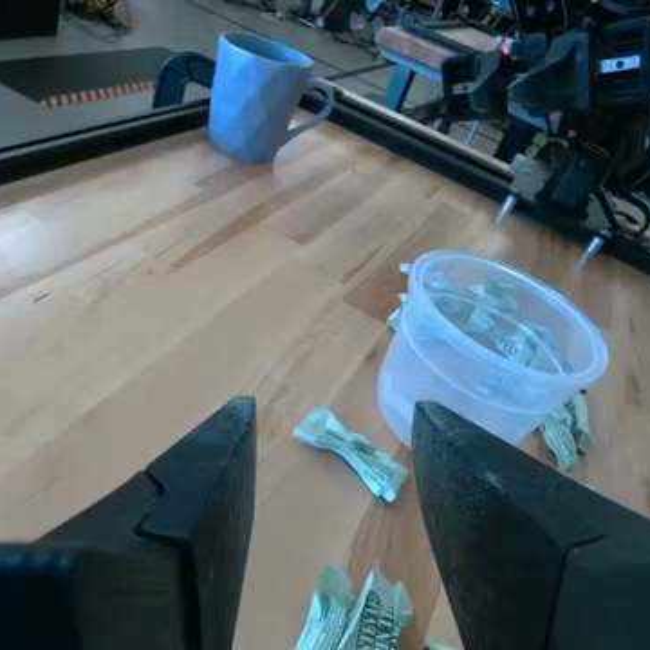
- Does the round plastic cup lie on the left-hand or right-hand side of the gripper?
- right
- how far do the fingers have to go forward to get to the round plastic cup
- approximately 16.6 cm
